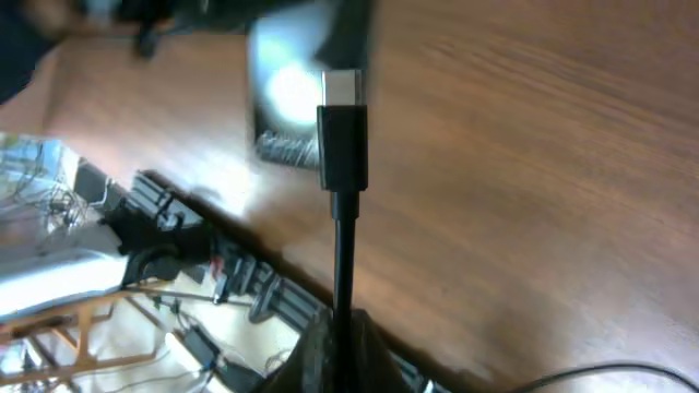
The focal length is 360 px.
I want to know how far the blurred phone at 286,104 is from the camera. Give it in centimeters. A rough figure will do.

In this image, the depth of the blurred phone at 286,104 is roughly 20 cm.

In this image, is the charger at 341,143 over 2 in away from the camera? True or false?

True

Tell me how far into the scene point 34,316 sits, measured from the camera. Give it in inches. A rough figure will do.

The range from the camera to point 34,316 is 14 in.

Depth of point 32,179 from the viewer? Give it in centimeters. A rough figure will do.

The camera sees point 32,179 at a depth of 205 cm.

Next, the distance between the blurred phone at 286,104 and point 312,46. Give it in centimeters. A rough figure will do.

Going straight from the blurred phone at 286,104 to point 312,46 covers 3 cm.

